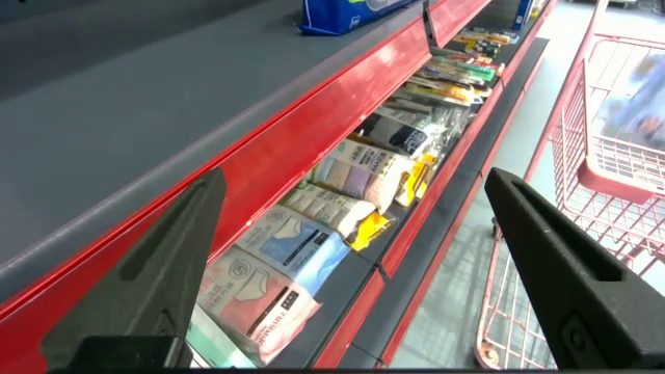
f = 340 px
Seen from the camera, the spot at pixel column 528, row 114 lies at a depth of 1.907 meters.
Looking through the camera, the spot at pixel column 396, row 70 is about 0.285 meters away.
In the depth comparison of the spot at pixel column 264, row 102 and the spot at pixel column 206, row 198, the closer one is the spot at pixel column 206, row 198.
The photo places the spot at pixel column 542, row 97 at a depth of 2.036 meters.
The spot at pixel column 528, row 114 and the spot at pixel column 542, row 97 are 0.249 meters apart.
